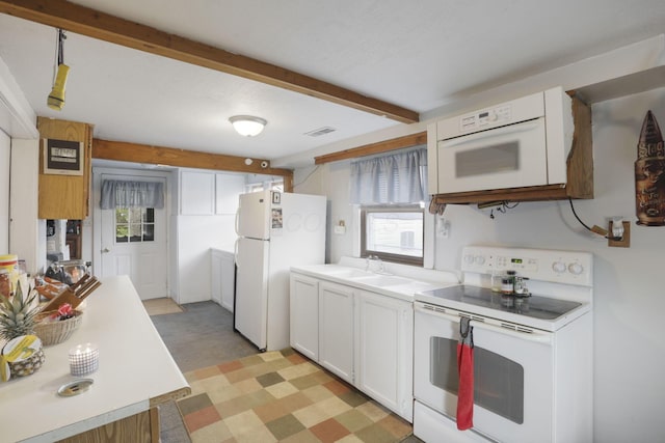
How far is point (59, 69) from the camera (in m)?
1.28
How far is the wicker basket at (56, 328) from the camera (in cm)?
132.3
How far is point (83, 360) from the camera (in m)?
1.09
